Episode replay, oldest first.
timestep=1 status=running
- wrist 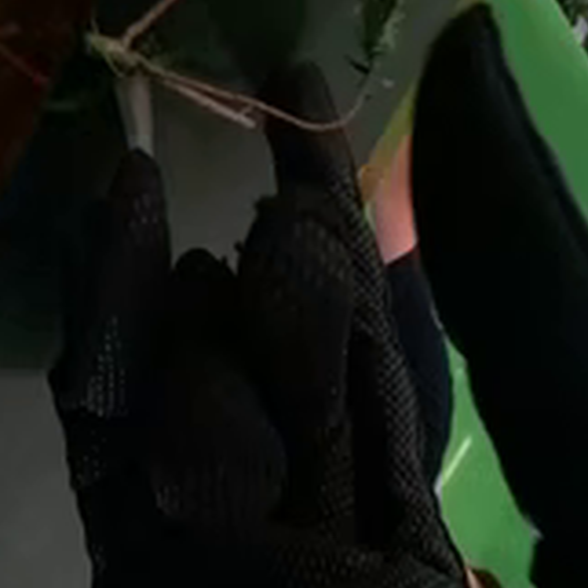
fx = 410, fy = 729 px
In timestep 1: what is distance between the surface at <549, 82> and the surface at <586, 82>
11 cm
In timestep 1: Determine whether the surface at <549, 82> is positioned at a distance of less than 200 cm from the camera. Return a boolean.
true
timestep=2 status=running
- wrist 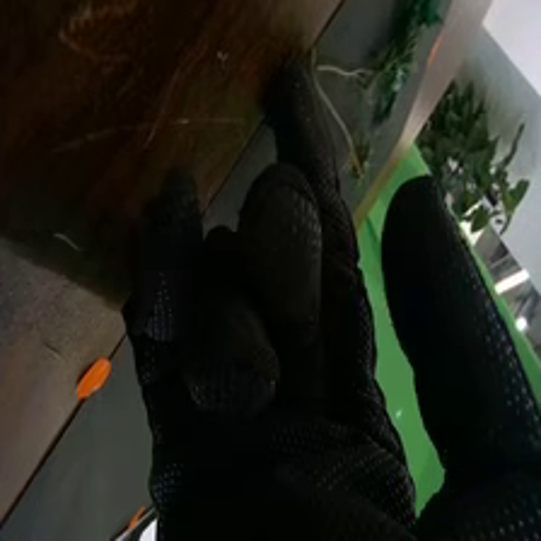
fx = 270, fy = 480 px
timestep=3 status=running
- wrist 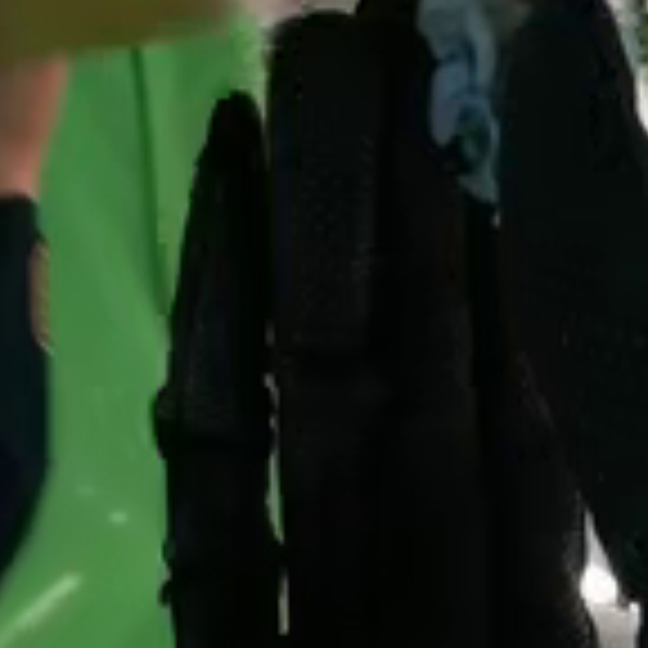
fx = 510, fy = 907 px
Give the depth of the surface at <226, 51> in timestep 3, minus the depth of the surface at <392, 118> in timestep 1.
100 cm
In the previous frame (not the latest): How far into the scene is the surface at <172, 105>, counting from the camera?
8 cm
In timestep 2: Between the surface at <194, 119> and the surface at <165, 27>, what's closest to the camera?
the surface at <165, 27>
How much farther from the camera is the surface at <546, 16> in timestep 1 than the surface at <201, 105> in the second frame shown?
121 cm
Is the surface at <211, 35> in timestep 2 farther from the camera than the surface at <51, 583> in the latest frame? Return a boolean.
false
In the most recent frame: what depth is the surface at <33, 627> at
120 cm
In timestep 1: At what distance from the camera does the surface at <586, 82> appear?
128 cm
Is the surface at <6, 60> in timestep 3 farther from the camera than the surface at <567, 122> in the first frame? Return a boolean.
false
